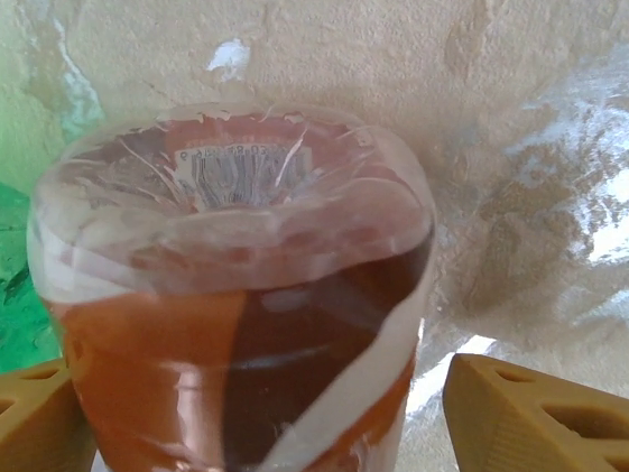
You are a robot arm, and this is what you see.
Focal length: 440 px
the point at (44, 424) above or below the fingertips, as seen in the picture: below
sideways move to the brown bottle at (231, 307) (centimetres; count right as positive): -0.6
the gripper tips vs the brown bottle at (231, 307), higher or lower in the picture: lower
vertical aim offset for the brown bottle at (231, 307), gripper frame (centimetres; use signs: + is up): +3.5
